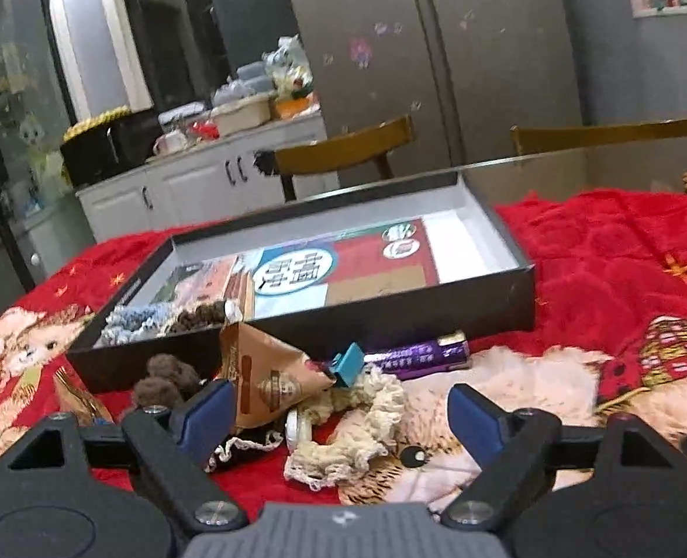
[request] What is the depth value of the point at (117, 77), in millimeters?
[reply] 2091mm, roughly.
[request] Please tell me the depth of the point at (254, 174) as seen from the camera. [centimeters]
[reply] 190.1cm or so.
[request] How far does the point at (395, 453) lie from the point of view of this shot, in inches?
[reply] Roughly 7.5in.
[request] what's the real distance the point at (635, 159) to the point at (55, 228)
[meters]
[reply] Estimated: 2.475m.
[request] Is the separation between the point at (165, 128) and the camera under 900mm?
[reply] Nope.
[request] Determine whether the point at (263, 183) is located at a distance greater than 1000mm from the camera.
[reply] Yep.
